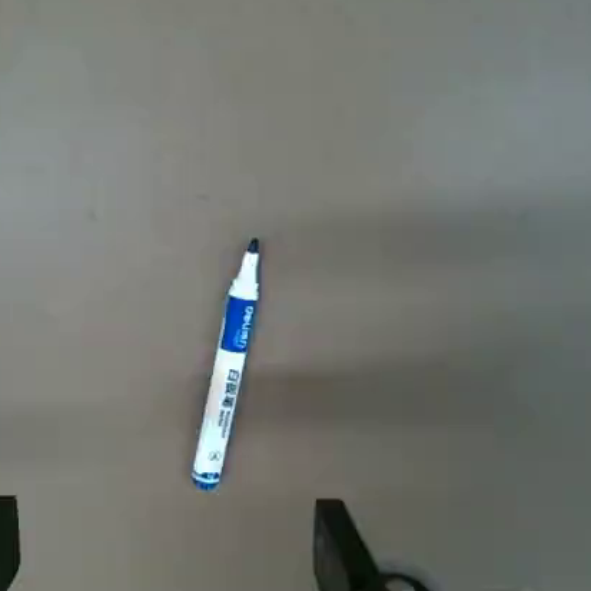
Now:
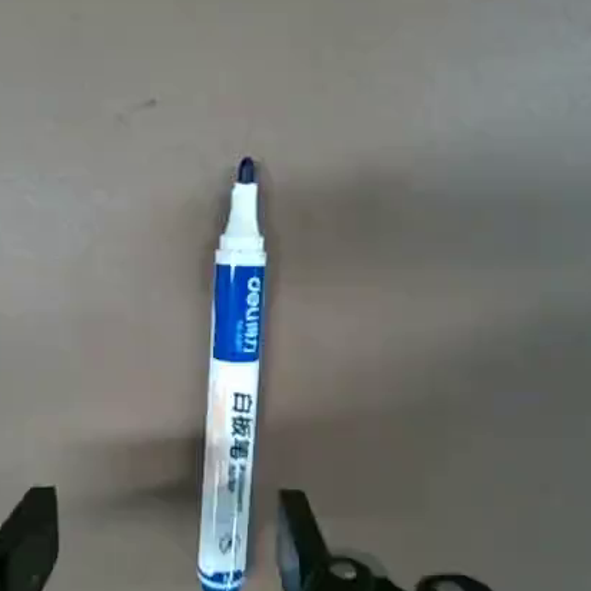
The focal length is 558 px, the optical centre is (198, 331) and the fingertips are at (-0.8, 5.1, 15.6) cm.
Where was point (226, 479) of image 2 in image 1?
[217, 419]
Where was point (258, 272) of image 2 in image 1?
[252, 303]
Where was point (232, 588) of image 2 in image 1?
[213, 483]
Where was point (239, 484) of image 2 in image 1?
[225, 421]
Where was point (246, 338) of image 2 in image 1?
[241, 339]
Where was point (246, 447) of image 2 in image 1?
[232, 401]
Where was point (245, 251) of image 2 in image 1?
[246, 290]
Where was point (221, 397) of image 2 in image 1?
[221, 370]
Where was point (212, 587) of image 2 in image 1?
[199, 480]
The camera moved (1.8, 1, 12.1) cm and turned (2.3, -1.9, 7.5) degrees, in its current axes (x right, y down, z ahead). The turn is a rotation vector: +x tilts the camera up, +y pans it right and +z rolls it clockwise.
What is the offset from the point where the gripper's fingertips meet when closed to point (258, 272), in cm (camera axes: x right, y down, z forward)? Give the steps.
Match in image 1: (252, 303)
Lens distortion: small
Without the rotation = (252, 303) rotated by (-2.3, 1.9, -7.5) degrees = (268, 317)
Parallax in y = 317 - 272 = 45 px
Pixels from centre = 317 - 331 = -14 px
Depth = (focal length * move down - pixels from centre * move ahead) / parallax = (558 * 1 - (-14) * 12.1) / 45 = (558 - (-169.4)) / 45 = 727.4 / 45 = 16.2 cm
Right of the camera = (x - centre x) * depth / focal length = (258 - 198) * 16.2 / 558 = 1.7 cm
Down from the camera = (y - centre y) * depth / focal length = (272 - 331) * 16.2 / 558 = -1.7 cm
From the fingertips = (right, down, depth) - fingertips = (1.7, -1.7, 16.2) - (-0.8, 5.1, 15.6) = (2.5, -6.8, 0.6) cm
Between the fingers? no
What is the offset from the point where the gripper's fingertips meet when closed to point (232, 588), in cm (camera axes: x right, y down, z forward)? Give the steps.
Match in image 1: (213, 483)
Lens distortion: small
Without the rotation = (213, 483) rotated by (-2.3, 1.9, -7.5) degrees = (253, 503)
Parallax in y = 503 - 588 = -85 px
Pixels from centre = 503 - 331 = 172 px
Depth = (focal length * move down - pixels from centre * move ahead) / parallax = (558 * 1 - 172 * 12.1) / (-85) = (558 - 2081.2) / (-85) = -1523.2 / (-85) = 17.9 cm
Right of the camera = (x - centre x) * depth / focal length = (232 - 198) * 17.9 / 558 = 1.1 cm
Down from the camera = (y - centre y) * depth / focal length = (588 - 331) * 17.9 / 558 = 8.2 cm
From the fingertips = (right, down, depth) - fingertips = (1.1, 8.2, 17.9) - (-0.8, 5.1, 15.6) = (1.9, 3.1, 2.3) cm
Between the fingers? no
